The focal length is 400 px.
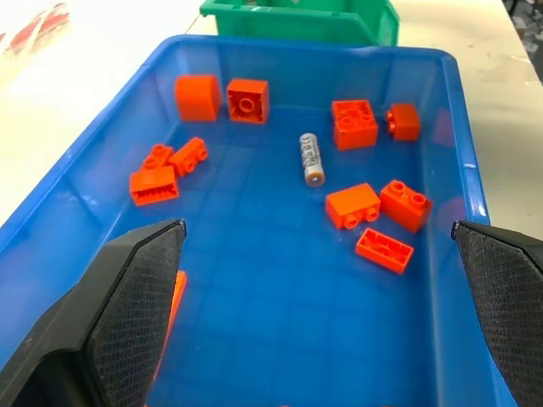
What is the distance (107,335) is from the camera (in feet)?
0.201

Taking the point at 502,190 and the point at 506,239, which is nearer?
the point at 506,239

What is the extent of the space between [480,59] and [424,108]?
7.15 inches

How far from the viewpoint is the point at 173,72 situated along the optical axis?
323 millimetres

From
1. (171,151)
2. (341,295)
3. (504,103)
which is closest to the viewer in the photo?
(341,295)

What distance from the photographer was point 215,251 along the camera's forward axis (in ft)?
0.804

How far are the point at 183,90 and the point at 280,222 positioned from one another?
5.67 inches

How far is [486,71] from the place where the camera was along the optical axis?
0.401 meters

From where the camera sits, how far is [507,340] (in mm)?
76

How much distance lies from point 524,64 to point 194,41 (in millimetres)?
350

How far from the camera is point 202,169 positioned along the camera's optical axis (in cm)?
29.5

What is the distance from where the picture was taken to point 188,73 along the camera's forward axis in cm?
33.6

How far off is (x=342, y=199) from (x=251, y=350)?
0.106 meters

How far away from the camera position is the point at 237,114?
1.080 ft

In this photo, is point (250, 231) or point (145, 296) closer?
point (145, 296)

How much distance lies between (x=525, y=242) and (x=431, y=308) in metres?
0.144

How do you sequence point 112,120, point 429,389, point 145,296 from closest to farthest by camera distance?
point 145,296 → point 429,389 → point 112,120

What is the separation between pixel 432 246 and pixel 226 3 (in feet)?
0.939

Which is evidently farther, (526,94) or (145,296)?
(526,94)

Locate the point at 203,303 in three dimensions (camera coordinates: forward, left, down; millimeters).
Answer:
(222, 38, 56)

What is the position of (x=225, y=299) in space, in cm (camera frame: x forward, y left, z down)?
(22.3, 2.6, 5.4)

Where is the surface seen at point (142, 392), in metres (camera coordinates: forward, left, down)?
(0.072, 0.024, 0.035)

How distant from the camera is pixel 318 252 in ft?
0.786
